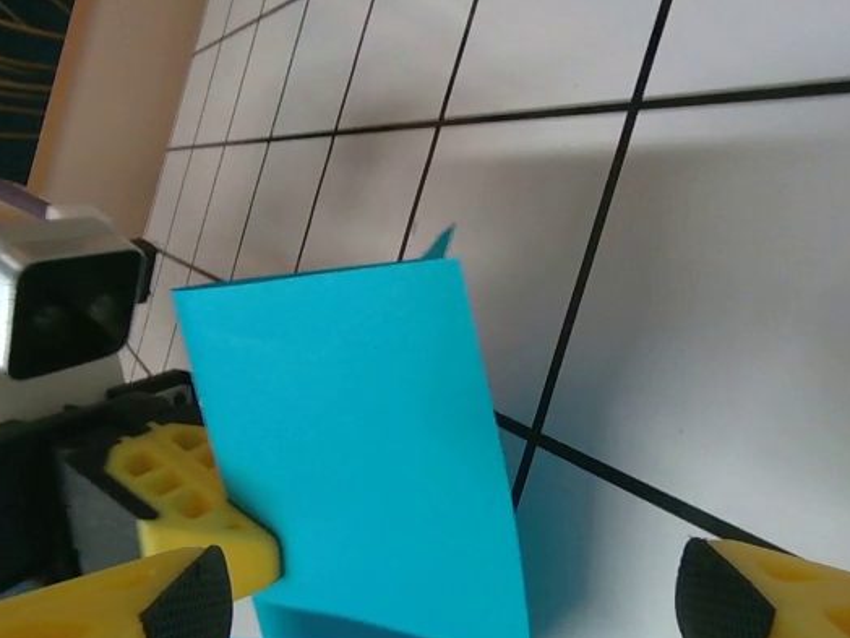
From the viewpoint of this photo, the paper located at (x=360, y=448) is 0.155 m away.
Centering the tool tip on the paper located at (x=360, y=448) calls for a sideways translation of 0.022 m left.
